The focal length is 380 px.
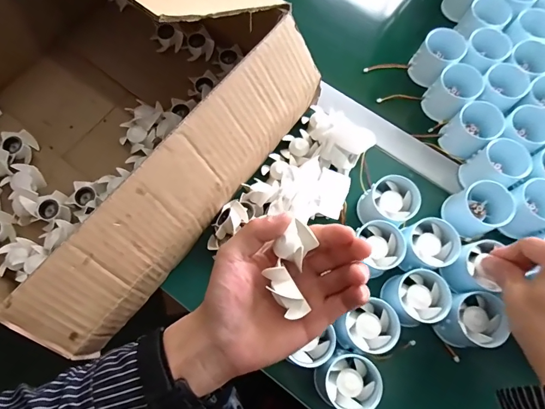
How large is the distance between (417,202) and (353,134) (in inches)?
4.20

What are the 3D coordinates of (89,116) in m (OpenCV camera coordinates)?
(-0.234, -0.113, 0.467)

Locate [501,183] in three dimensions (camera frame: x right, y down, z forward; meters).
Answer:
(0.251, -0.023, 0.431)

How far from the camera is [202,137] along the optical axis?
35.9cm

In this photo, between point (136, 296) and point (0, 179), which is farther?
point (0, 179)

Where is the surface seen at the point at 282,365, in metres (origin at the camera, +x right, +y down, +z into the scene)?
(0.009, 0.165, 0.388)

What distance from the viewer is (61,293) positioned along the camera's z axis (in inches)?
12.17

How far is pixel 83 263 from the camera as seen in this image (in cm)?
31.4

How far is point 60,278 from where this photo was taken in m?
0.305

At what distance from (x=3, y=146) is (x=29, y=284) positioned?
0.222m

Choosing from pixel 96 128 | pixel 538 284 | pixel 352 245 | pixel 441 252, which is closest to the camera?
pixel 352 245

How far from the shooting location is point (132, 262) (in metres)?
0.343

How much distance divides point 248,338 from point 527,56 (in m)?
0.508

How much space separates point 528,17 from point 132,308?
623 mm

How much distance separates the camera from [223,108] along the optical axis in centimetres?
36.7

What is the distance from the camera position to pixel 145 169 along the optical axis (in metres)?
0.330

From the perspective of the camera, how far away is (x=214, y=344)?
0.288 metres

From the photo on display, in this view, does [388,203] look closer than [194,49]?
Yes

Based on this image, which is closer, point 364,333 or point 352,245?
point 352,245

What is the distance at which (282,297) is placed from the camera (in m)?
0.284

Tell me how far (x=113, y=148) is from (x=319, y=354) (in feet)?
1.137

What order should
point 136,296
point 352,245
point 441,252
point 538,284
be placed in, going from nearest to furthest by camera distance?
point 352,245 < point 538,284 < point 136,296 < point 441,252

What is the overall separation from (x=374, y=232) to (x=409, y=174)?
110 mm
